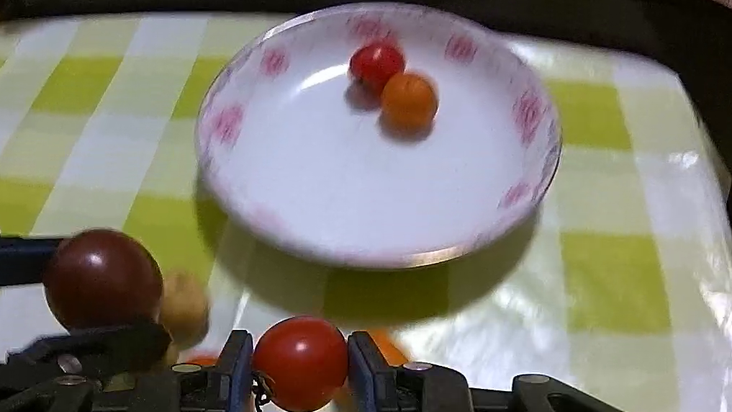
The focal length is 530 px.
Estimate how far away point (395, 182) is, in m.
0.267
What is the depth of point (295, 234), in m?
0.240
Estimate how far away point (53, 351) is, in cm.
12.9
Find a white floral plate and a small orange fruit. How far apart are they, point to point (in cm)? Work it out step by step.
White floral plate: at (299, 158), depth ≈ 28.2 cm
Small orange fruit: at (410, 96), depth ≈ 27.0 cm
Offset across the image ≈ 6.7 cm
Depth offset = 28.2 − 27.0 = 1.2 cm
Distance = √(offset across the image² + depth offset²) = √(6.7² + 1.2²) = 6.8 cm
